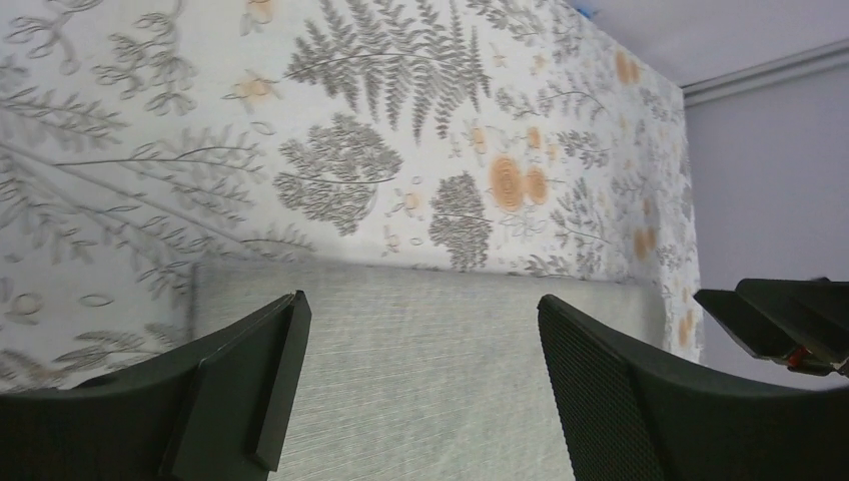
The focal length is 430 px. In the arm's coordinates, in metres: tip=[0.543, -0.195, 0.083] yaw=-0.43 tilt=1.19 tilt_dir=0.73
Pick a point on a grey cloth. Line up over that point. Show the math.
Grey cloth: at (426, 398)
Going straight down, the gripper lands at: (317, 301)
Error right in the picture ≈ 0.070 m
Error up in the picture ≈ -0.052 m
Picture right, in the arm's axes = (cos(yaw), sin(yaw)) = (cos(-0.43), sin(-0.43)) = (0.909, -0.417)
Picture up, in the arm's axes = (-sin(yaw), cos(yaw)) = (0.417, 0.909)
Move = error right × picture right + error up × picture up = 0.070 × (0.909, -0.417) + (-0.052) × (0.417, 0.909) = (0.042, -0.076) m
Goal = tip + move = (0.543, -0.195) + (0.042, -0.076) = (0.585, -0.271) m
Distance to move = √(0.042² + (-0.076)²) = 0.087 m
Lined up already (within 0.02 m)? 0.087 ≥ 0.02, so no
